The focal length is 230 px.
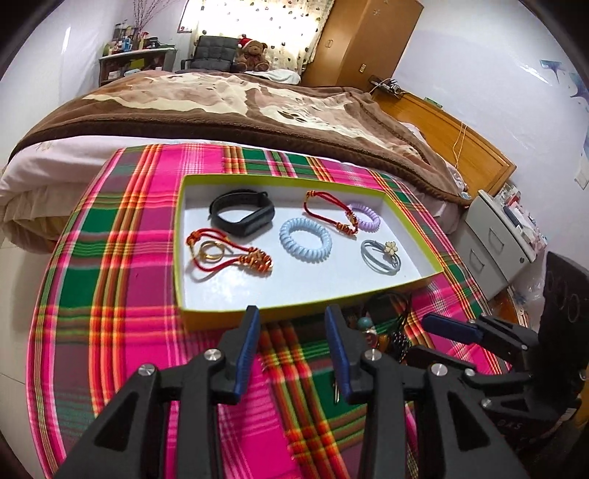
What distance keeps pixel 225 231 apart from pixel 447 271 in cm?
32.2

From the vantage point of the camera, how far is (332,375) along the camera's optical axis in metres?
0.151

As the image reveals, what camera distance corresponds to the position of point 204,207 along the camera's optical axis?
223 mm

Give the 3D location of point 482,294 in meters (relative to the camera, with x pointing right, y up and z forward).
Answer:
(0.343, -0.074, 0.294)

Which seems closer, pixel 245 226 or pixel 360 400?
pixel 360 400

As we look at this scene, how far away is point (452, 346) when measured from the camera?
201 millimetres

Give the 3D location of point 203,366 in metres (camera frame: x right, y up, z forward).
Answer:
(-0.031, -0.040, 0.069)

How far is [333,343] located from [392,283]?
169 mm

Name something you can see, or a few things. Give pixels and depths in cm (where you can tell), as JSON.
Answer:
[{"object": "black wristband", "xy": [243, 217]}, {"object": "gold ring", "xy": [208, 251]}, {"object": "bed", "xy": [221, 107], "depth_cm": 61.9}, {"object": "lilac coil hair tie", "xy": [364, 217]}, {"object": "red cord bracelet", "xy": [228, 254]}, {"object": "pink-and-green plaid cloth", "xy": [121, 265], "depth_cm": 15.1}]

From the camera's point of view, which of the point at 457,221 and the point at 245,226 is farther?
the point at 457,221

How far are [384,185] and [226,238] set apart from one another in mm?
344

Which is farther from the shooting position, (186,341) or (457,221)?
(457,221)

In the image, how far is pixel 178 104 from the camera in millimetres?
553

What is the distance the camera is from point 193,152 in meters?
0.286

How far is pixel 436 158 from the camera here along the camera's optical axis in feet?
2.996

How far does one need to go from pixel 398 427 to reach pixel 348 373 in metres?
0.030

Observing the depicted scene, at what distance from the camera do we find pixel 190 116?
1.291 feet

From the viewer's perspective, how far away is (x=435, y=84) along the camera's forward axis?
3.739ft
